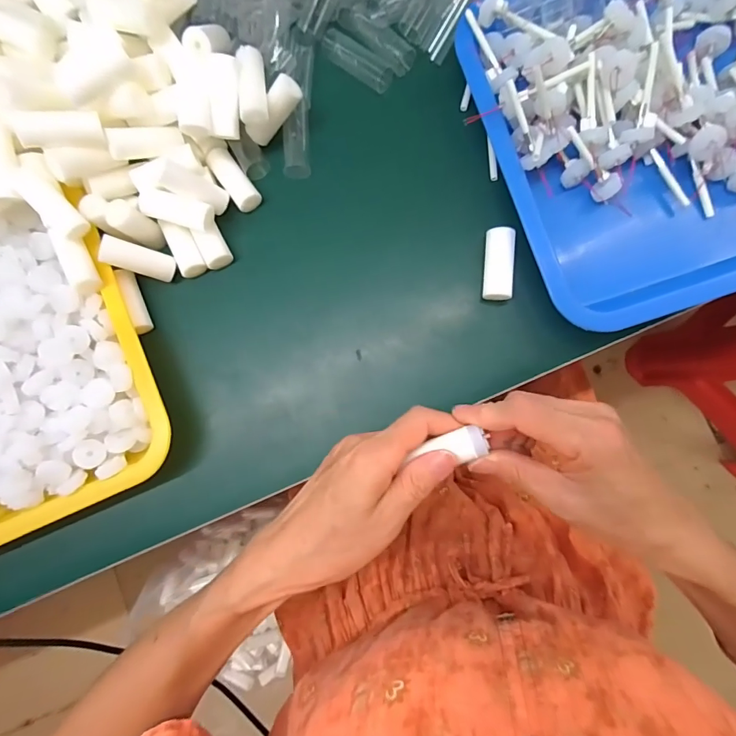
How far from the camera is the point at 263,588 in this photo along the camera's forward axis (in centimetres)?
22.5

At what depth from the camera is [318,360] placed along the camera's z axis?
33.3cm

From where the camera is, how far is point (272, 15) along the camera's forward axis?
0.319 meters

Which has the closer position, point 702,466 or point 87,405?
point 87,405

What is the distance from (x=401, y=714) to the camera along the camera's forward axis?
20.0cm

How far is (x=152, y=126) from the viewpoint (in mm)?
314

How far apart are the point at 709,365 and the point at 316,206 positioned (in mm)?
921

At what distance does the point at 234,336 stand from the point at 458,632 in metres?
0.258

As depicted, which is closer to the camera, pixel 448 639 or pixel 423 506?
pixel 448 639

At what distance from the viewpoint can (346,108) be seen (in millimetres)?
338

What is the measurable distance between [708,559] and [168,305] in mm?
397

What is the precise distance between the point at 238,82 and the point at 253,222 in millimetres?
95

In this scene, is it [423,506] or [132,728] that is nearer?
[132,728]

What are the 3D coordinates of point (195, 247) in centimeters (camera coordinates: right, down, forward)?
(-13.6, -9.5, 32.9)

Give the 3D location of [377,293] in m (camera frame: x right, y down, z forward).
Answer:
(0.008, -0.062, 0.344)

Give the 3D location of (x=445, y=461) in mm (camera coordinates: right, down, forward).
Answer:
(45, 54, 241)

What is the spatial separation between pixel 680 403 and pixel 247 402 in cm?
101.6

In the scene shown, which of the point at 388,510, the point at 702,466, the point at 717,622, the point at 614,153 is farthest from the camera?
the point at 702,466

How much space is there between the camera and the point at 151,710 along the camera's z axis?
9.32 inches

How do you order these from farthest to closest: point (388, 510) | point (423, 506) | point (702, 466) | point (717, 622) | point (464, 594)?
point (702, 466) > point (423, 506) > point (464, 594) > point (717, 622) > point (388, 510)

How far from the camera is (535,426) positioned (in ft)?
0.751

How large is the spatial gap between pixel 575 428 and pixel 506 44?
277mm

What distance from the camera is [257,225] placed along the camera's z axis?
0.341m
